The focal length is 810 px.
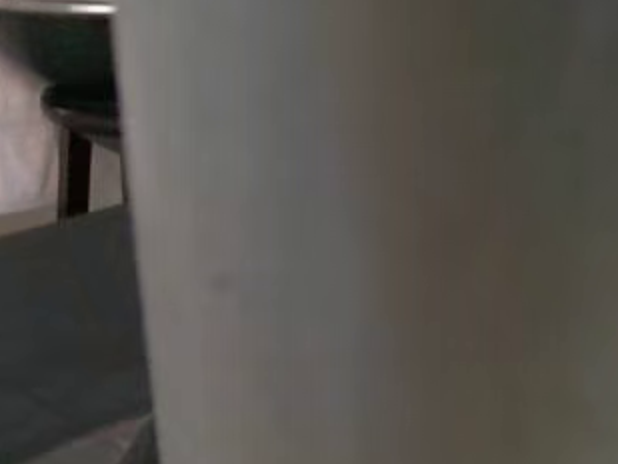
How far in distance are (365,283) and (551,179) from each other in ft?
0.04

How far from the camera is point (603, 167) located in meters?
0.05

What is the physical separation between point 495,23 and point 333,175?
1.3 cm

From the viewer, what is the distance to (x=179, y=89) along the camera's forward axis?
2.05 inches

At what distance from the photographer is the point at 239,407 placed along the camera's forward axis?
0.06 metres

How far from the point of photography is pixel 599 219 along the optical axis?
0.05 meters

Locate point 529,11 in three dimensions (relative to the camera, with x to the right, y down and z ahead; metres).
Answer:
(0.012, -0.012, 0.044)

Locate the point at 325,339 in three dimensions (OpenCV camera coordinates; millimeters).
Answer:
(1, 7, 53)

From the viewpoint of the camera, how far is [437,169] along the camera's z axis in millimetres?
48

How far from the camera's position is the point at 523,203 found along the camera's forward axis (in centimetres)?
4.7

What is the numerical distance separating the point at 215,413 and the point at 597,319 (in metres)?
0.03

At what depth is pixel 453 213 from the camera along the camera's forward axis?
0.05 m

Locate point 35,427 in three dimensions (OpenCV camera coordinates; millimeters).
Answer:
(-106, 76, 312)

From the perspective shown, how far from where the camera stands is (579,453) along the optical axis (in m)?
0.05

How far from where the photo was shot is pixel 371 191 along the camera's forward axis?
0.05m
